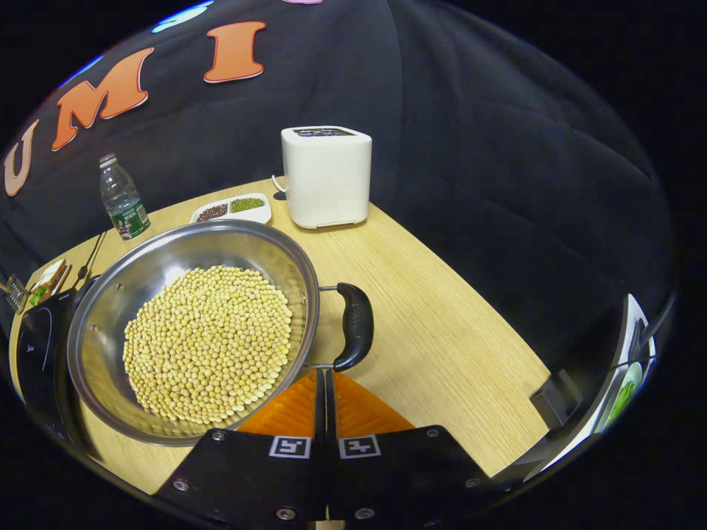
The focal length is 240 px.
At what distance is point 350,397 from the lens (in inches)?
3.98

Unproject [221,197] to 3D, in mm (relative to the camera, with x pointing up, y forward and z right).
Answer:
(186, 474, -307)

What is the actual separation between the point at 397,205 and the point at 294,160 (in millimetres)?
593

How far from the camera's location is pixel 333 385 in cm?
11.3

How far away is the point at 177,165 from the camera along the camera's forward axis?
1.481 ft

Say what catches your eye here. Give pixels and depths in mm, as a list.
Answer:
- pot (195, 331): 180 mm

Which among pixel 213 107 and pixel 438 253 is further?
pixel 438 253

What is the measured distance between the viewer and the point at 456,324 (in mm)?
225

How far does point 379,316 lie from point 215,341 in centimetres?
16.1

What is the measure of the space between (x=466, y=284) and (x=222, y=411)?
0.977ft

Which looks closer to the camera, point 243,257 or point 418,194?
point 243,257

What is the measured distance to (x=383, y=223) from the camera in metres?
0.380

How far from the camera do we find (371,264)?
0.970ft

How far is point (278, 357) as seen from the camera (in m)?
0.173

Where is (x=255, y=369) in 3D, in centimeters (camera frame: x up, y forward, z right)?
(-9.7, 16.2, -7.7)

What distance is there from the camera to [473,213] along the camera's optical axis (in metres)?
0.601

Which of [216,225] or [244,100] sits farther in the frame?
[244,100]

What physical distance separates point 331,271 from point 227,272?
0.124 metres
